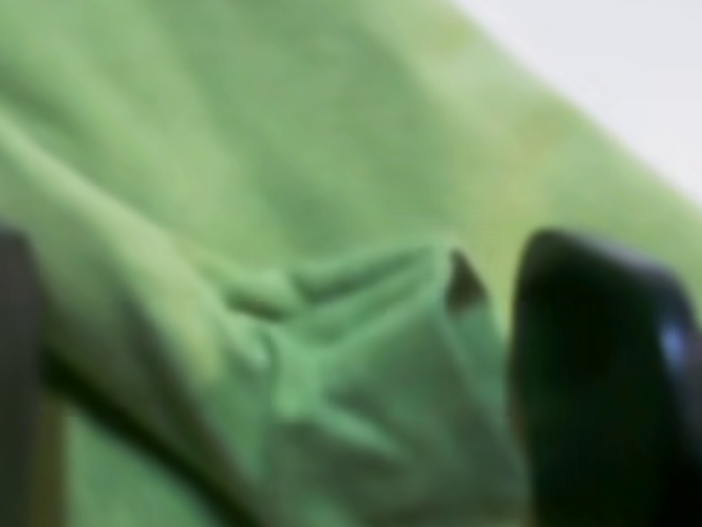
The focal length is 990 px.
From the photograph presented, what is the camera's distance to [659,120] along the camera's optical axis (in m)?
0.142

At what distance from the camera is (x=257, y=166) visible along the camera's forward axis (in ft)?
0.421

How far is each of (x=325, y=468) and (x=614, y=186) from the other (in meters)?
0.061

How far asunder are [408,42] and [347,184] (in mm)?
20

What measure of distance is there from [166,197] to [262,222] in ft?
0.041

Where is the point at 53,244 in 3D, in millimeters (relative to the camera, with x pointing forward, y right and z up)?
(102, -31, 2)

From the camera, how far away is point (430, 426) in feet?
0.320

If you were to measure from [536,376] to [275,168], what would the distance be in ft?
0.156

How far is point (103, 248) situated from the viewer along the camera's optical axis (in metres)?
0.102

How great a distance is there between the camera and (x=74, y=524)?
0.395ft

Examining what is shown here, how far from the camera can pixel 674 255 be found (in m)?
0.136

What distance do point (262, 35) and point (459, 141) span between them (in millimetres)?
29

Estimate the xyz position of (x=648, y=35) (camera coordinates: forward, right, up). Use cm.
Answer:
(14.3, 4.0, 3.1)

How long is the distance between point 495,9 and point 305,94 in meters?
0.029

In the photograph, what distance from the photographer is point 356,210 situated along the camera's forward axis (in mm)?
128

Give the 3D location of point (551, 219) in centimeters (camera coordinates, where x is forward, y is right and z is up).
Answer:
(13.3, 2.6, 0.5)

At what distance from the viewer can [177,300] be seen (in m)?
0.103

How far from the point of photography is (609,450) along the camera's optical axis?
0.281 ft
